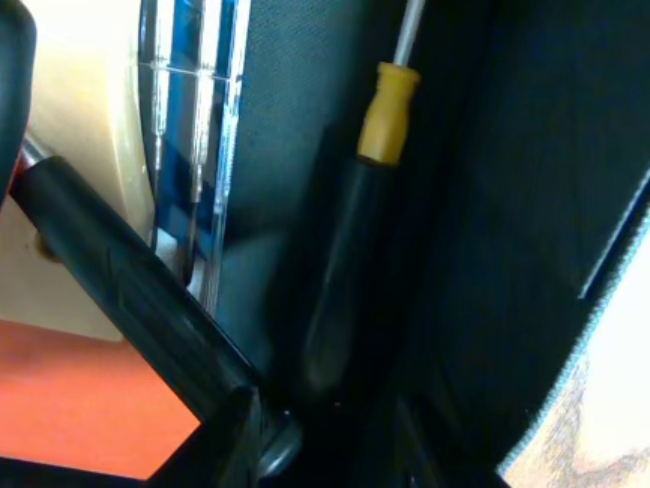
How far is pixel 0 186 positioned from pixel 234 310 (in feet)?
0.259

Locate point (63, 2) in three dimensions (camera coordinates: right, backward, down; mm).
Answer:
(-53, -98, -49)

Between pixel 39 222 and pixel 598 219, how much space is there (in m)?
0.106

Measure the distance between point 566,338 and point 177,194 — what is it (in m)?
0.100

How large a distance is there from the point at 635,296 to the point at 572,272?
112 millimetres

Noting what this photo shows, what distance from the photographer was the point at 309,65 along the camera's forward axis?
0.125m

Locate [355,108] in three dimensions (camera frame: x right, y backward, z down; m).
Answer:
(0.008, -0.130, -0.036)

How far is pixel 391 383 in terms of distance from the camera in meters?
0.146

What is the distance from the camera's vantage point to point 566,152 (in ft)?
0.260

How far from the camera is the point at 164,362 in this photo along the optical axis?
0.099 metres

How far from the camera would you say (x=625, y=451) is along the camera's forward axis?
19.1 cm

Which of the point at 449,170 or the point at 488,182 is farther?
the point at 449,170

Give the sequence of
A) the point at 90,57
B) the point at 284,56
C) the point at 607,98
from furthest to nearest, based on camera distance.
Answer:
the point at 284,56, the point at 90,57, the point at 607,98

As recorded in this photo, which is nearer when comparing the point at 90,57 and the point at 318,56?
the point at 90,57

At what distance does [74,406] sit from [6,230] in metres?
0.055

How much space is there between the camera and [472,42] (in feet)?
0.406

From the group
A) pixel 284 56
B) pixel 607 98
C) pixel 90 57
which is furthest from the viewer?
pixel 284 56

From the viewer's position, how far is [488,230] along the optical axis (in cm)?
10.3

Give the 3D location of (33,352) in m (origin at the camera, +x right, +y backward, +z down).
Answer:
(-0.079, -0.132, 0.029)

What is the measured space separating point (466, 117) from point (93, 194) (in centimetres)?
9.3

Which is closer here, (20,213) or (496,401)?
(496,401)

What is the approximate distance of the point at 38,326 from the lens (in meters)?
0.128

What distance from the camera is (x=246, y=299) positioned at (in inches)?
5.98
